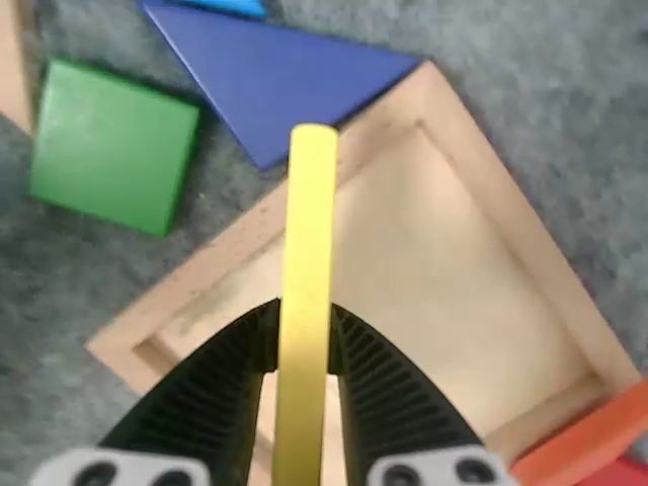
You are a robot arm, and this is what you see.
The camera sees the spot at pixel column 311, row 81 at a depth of 11.5 centimetres.
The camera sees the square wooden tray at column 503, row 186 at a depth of 12.4 centimetres.
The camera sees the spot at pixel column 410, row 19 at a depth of 12.2 centimetres.
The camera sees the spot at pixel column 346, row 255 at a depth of 14.2 centimetres.
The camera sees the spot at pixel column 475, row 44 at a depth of 12.5 centimetres.
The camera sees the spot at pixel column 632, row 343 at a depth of 15.8 centimetres.
